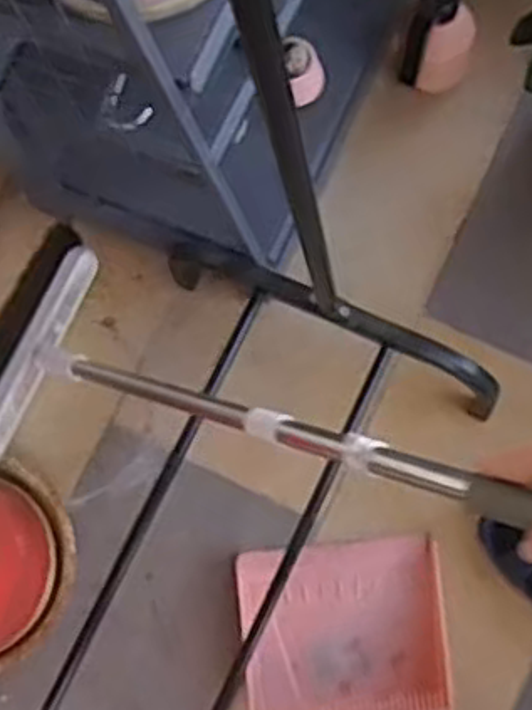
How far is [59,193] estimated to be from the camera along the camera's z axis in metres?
1.262

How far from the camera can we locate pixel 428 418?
125.8 cm

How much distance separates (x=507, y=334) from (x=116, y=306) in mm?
505

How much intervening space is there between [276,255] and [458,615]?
478 millimetres

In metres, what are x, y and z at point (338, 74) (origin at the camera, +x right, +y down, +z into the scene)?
(0.093, -0.358, 1.276)

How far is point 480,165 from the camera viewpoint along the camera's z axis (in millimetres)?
1303

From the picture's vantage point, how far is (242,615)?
1210 millimetres

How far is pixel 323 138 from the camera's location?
1281 mm

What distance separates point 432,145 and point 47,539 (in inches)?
27.41

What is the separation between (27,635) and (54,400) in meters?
0.285

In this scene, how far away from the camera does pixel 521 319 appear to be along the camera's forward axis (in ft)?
4.122

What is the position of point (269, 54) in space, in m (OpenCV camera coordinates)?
(0.002, -0.184, 0.615)

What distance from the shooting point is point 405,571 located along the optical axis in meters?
1.199

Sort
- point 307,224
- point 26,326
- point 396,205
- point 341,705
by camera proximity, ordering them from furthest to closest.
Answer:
point 396,205 > point 341,705 > point 26,326 > point 307,224

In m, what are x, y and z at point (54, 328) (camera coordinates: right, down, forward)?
(-0.218, -0.028, 1.054)

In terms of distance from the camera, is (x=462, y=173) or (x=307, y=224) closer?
(x=307, y=224)

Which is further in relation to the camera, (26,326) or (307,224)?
(26,326)

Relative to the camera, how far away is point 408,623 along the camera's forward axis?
119.5cm

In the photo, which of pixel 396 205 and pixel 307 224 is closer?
pixel 307 224

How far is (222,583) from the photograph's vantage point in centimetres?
123.6

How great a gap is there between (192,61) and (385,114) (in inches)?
20.19

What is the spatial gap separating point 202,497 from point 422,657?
32.6 cm

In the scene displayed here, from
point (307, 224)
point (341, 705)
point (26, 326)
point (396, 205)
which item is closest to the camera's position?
point (307, 224)
